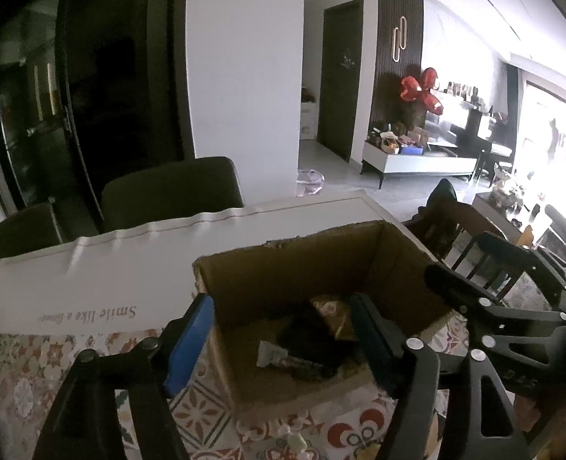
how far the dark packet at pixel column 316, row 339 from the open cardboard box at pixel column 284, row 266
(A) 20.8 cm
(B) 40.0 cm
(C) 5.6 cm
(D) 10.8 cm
D
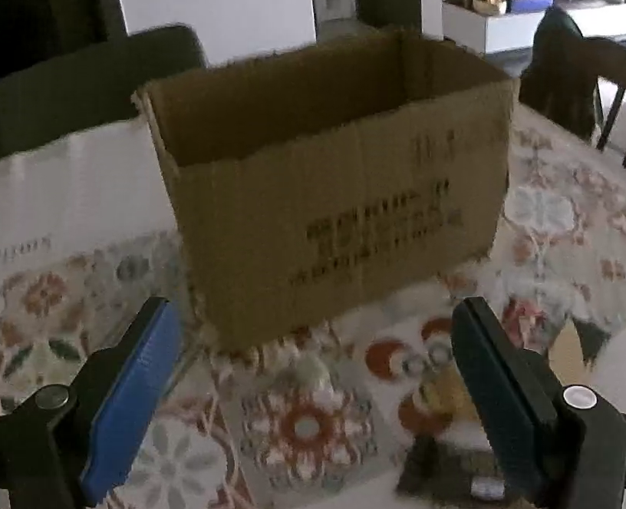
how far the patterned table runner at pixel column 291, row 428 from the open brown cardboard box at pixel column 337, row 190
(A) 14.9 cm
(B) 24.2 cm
A
